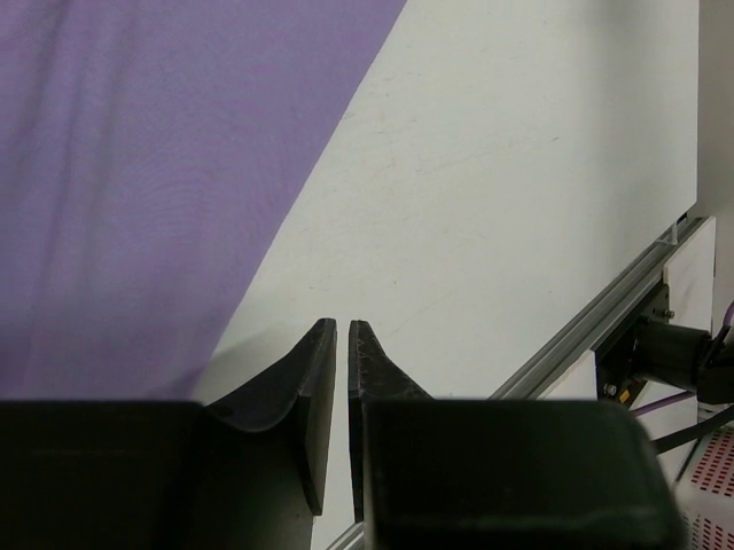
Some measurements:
Input: What's the distance from my viewpoint to the lavender t-shirt @ <149, 172> in meters? Tell me briefly.
Output: Estimated at 0.162 metres.
Input: What's the distance from my viewpoint to the spot at pixel <62, 173> in meters? Tell me briefly.
Output: Estimated at 0.145 metres.
Input: What's the distance from my viewpoint to the spot at pixel <560, 284> in meters? Tell me briefly.
Output: Estimated at 0.369 metres.
Input: What's the distance from my viewpoint to the spot at pixel <390, 227> in meters? Tell me briefly.
Output: Estimated at 0.239 metres.
Input: What's the distance from my viewpoint to the spot at pixel <325, 262> in meters? Tell me briefly.
Output: Estimated at 0.215 metres.
Input: What's the distance from my viewpoint to the spot at pixel <140, 351> in meters? Tell me briefly.
Output: Estimated at 0.166 metres.
